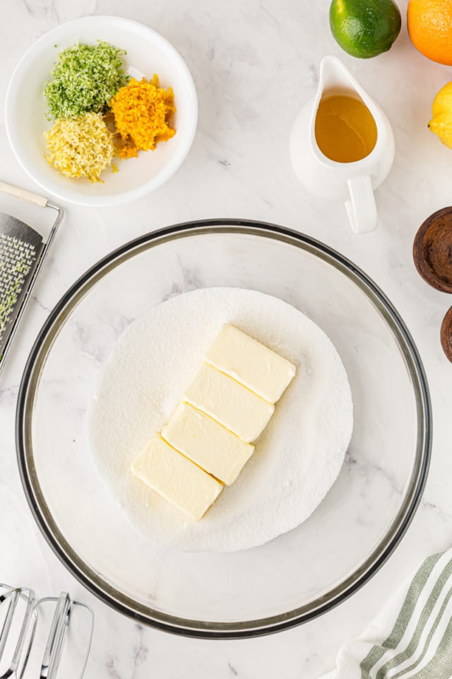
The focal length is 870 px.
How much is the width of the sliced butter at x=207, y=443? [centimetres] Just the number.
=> 3.1
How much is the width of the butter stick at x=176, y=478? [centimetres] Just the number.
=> 3.1
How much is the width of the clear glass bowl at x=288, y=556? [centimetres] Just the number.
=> 29.9
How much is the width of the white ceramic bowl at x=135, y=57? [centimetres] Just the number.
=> 13.4
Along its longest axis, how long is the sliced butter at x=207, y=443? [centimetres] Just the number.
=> 6.0
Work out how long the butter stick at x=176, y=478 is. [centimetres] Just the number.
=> 5.9
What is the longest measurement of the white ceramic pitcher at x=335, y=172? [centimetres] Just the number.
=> 12.0
